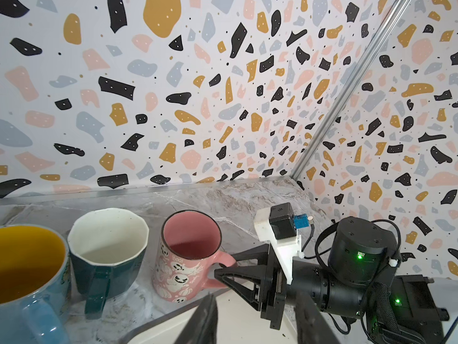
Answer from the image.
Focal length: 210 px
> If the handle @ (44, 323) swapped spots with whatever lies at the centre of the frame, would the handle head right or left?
right
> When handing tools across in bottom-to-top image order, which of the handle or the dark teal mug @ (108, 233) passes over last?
the dark teal mug
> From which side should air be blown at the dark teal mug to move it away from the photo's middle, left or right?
right
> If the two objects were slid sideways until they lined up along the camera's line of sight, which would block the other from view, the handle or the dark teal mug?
the handle
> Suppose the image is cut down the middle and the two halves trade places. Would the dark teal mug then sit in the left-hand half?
no
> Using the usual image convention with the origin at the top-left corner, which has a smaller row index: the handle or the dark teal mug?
the dark teal mug
